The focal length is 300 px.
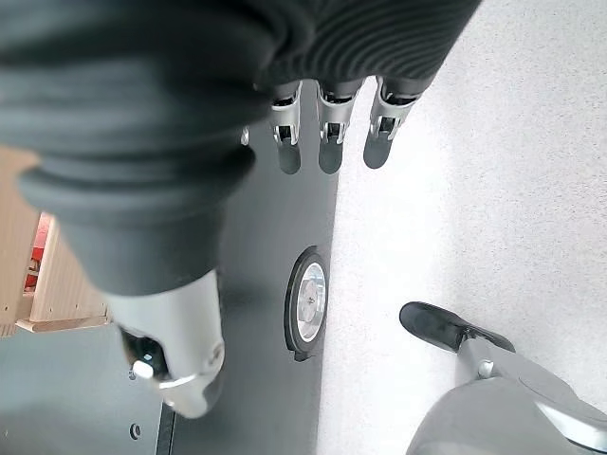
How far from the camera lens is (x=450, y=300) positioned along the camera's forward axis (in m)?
0.53

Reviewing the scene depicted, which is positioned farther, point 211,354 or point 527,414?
point 527,414

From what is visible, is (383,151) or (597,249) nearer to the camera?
(383,151)

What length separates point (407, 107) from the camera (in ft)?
0.44

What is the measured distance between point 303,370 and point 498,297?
1.164 feet

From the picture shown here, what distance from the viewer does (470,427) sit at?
19.4 cm

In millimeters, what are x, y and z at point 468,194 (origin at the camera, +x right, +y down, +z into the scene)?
(322, -85, 540)

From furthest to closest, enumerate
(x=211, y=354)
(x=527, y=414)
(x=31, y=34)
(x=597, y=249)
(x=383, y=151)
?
(x=597, y=249) → (x=527, y=414) → (x=383, y=151) → (x=211, y=354) → (x=31, y=34)

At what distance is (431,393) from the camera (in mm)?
529

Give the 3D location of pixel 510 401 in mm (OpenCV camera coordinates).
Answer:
(166, 120, 224)

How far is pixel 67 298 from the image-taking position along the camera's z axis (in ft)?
0.74

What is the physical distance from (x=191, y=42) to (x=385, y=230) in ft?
1.91

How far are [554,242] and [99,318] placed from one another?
0.64 m

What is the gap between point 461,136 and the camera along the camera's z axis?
1.813 ft

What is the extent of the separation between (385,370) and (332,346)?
107mm

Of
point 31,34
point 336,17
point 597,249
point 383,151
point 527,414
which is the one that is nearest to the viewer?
point 31,34

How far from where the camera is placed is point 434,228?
55.5cm

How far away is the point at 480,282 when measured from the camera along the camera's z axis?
1.706 feet

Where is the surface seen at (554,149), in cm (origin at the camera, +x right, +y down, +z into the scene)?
(44.1, -15.4, 49.7)

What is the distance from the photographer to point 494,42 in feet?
1.79

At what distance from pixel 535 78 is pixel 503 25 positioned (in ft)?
0.40

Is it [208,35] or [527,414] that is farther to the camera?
[527,414]

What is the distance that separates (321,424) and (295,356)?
0.702ft
